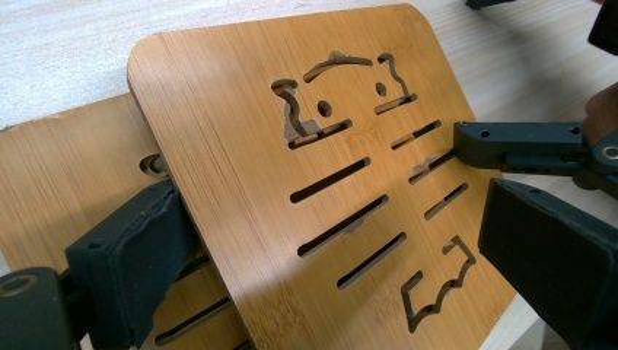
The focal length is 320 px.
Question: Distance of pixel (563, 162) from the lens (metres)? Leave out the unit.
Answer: 0.111

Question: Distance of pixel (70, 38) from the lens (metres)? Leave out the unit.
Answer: 0.105

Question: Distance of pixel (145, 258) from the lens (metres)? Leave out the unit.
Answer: 0.063

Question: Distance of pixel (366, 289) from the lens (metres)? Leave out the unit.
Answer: 0.102

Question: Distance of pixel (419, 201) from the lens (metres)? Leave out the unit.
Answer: 0.122

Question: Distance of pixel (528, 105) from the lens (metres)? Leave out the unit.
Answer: 0.180

